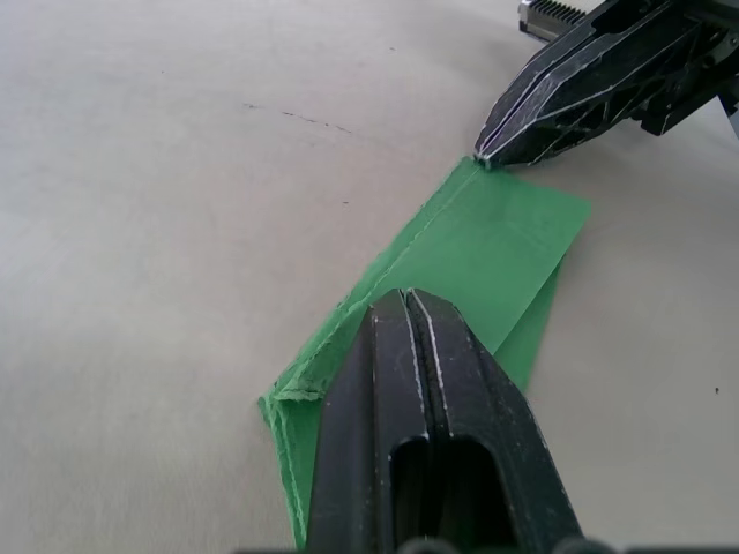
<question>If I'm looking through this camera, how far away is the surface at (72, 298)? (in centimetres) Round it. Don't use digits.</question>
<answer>Nine centimetres</answer>
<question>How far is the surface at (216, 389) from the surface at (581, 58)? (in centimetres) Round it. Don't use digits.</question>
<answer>Thirteen centimetres</answer>
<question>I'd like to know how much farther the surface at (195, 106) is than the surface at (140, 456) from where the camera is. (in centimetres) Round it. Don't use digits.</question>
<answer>Five centimetres</answer>
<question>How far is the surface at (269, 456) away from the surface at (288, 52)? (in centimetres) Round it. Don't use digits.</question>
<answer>Fourteen centimetres</answer>
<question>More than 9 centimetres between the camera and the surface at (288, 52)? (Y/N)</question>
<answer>Y</answer>
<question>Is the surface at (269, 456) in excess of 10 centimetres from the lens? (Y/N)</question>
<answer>N</answer>
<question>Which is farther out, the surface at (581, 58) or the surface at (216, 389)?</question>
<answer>The surface at (581, 58)</answer>
